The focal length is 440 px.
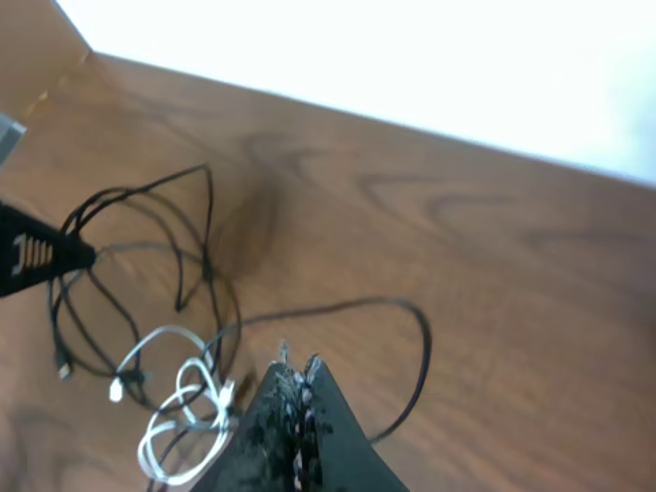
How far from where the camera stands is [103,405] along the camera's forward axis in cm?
48.9

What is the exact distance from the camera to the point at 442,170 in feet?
1.81

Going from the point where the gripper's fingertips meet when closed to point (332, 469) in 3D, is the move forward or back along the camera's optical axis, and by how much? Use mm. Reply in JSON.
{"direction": "back", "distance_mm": 36}

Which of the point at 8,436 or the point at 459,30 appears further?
the point at 8,436

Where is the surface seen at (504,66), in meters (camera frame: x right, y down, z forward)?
(0.174, -0.179, 0.456)

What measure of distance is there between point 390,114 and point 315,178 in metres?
0.13

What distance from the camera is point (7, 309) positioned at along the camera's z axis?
23.29 inches

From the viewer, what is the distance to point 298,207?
571mm

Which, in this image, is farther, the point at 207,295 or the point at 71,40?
the point at 71,40

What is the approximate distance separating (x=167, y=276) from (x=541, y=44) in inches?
18.92

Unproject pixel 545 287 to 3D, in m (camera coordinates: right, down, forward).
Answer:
(0.213, 0.041, 0.456)

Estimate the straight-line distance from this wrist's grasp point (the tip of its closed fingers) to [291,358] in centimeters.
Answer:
38.8

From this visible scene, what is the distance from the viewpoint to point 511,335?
440 mm

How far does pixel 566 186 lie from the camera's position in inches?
19.95

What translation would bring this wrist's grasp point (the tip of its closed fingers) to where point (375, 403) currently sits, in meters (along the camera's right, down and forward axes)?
(0.054, 0.117, 0.338)

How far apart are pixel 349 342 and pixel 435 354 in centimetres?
8.6

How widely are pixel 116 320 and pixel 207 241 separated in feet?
0.50

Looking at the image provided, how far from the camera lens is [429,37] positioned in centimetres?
47.1

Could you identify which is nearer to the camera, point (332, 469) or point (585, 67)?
point (332, 469)

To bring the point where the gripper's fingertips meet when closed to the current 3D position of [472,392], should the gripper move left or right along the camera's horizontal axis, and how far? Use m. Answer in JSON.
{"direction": "right", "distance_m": 0.141}

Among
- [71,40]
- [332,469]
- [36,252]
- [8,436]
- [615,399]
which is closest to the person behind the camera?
[332,469]

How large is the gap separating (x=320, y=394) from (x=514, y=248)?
17.64 inches

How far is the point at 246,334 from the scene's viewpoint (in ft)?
1.63

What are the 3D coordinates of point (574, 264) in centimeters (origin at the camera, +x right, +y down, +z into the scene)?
(24.3, 1.8, 46.2)

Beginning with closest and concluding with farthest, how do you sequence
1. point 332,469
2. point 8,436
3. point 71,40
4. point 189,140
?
point 332,469, point 8,436, point 189,140, point 71,40

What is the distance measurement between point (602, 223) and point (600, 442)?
0.21 metres

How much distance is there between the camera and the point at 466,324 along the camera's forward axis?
453 mm
